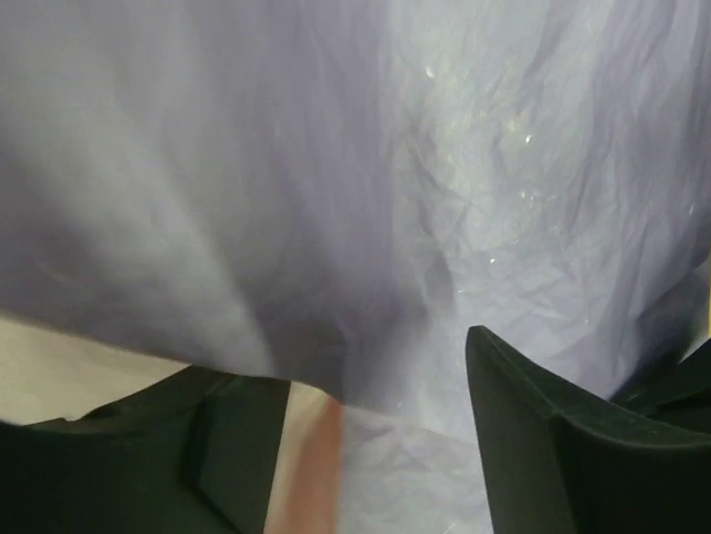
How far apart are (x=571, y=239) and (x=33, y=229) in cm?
17.9

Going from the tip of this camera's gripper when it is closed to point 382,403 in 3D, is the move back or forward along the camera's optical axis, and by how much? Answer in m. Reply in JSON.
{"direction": "forward", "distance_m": 0.025}

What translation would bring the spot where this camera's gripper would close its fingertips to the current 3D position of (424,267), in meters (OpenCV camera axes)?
(0.017, -0.020, 0.018)

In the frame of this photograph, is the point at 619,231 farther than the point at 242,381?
Yes

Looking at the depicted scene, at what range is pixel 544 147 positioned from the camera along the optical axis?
0.172 meters

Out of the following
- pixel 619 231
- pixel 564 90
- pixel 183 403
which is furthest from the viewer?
pixel 619 231

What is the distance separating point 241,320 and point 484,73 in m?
0.113

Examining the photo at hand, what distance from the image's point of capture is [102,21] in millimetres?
118

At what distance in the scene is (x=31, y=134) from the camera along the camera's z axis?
0.121m

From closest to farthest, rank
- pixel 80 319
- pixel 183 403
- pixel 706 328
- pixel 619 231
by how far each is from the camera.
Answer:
pixel 183 403 < pixel 80 319 < pixel 619 231 < pixel 706 328

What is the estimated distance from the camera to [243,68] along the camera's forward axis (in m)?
0.132

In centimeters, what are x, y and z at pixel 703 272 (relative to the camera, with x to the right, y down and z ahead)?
(16.7, 0.2, 21.9)

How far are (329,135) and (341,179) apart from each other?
14 mm

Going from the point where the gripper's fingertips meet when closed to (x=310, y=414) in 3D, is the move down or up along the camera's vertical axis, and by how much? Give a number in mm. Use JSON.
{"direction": "down", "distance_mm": 31}

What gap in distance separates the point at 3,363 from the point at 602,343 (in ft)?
0.706

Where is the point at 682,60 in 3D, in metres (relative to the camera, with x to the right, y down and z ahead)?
(0.130, -0.082, 0.183)

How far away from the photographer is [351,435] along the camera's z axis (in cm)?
17.4

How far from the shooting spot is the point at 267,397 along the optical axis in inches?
4.67

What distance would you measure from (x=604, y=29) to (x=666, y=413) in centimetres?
15.4

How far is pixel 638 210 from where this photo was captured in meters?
0.194

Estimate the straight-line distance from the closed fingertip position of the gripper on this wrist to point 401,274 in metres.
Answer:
0.025

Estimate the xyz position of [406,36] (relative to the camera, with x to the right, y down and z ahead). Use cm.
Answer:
(1.5, -6.9, 14.4)

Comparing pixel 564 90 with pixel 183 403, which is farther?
pixel 564 90

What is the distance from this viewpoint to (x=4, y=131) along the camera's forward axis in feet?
0.389

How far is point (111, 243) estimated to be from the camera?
133mm

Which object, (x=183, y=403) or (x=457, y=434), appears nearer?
(x=183, y=403)

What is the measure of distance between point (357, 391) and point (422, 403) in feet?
0.090
